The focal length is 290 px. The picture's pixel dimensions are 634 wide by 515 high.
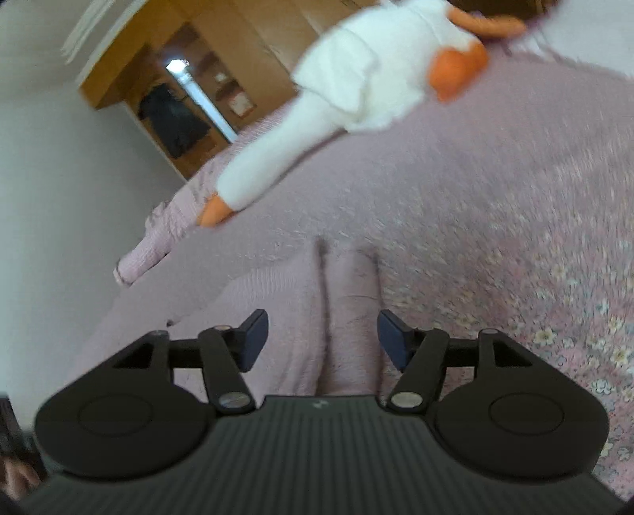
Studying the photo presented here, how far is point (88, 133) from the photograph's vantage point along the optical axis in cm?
243.8

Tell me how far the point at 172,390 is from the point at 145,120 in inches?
170.47

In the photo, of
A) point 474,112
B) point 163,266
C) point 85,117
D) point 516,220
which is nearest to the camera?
point 516,220

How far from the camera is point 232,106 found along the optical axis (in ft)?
8.981

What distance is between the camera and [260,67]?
7.696 ft

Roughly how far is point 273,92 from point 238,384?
9.457ft

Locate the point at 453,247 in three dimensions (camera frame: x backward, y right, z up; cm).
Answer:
(-20.6, 9.9, 0.0)

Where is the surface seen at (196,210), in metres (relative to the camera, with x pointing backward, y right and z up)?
(-1.000, -0.455, 0.134)

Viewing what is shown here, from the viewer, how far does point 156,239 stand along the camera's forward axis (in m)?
1.004

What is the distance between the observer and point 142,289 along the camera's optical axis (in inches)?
32.94

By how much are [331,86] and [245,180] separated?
0.306 meters

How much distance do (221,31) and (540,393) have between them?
3.108 m

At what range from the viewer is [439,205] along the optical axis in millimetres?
256

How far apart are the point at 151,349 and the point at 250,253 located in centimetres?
39.1

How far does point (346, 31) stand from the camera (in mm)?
575

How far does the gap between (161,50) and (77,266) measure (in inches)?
92.36

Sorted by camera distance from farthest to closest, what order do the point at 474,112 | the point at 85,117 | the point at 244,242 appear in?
1. the point at 85,117
2. the point at 244,242
3. the point at 474,112

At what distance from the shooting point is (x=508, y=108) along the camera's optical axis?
314 mm

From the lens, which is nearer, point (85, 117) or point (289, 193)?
point (289, 193)

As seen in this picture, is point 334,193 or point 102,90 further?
point 102,90

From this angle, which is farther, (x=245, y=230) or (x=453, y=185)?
(x=245, y=230)

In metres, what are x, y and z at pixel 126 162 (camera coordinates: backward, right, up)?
(-2.879, -2.349, 1.026)

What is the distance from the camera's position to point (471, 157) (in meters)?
0.284
